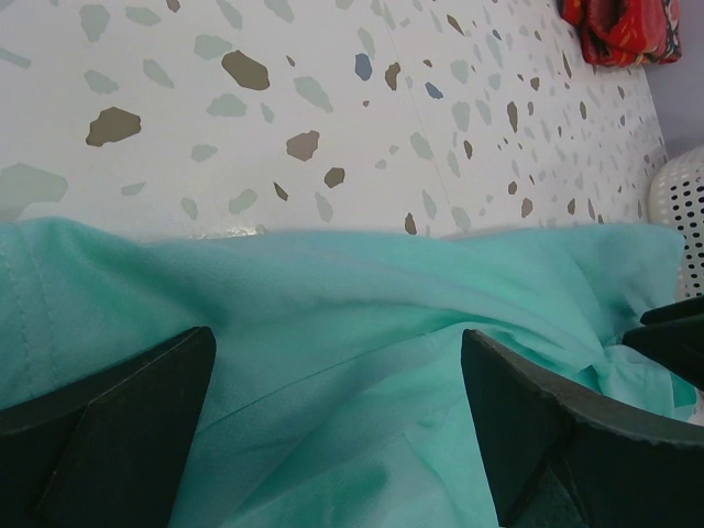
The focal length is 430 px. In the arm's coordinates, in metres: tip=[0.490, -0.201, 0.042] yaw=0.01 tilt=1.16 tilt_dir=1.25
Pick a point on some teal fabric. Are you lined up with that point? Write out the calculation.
Teal fabric: pixel (336, 424)
Where the gripper would land, going straight down: (302, 340)
Error right in the picture: about 0.018 m
Error up in the picture: about -0.032 m
Picture right, in the arm's axes = (cos(yaw), sin(yaw)) = (cos(0.01), sin(0.01)) = (1.000, 0.010)
Picture up, in the arm's axes = (-sin(yaw), cos(yaw)) = (-0.010, 1.000)
Move = error right * picture right + error up * picture up = 0.018 * (1.000, 0.010) + (-0.032) * (-0.010, 1.000) = (0.018, -0.032) m
New position = tip + move = (0.490, -0.201) + (0.018, -0.032) = (0.508, -0.233) m
Distance to move = sqrt(0.018^2 + (-0.032)^2) = 0.037 m
Lined up (within 0.02 m)? 0.037 >= 0.02, so no
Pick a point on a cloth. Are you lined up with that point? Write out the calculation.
Cloth: pixel (622, 32)
Where the gripper would land, going straight down: (302, 340)
Error right in the picture: about 0.328 m
Error up in the picture: about 0.300 m
Picture right, in the arm's axes = (cos(yaw), sin(yaw)) = (cos(0.01), sin(0.01)) = (1.000, 0.010)
Picture up, in the arm's axes = (-sin(yaw), cos(yaw)) = (-0.010, 1.000)
Move = error right * picture right + error up * picture up = 0.328 * (1.000, 0.010) + 0.300 * (-0.010, 1.000) = (0.325, 0.303) m
New position = tip + move = (0.490, -0.201) + (0.325, 0.303) = (0.815, 0.102) m
Distance to move = sqrt(0.325^2 + 0.303^2) = 0.444 m
Lined up (within 0.02 m)? 0.444 >= 0.02, so no
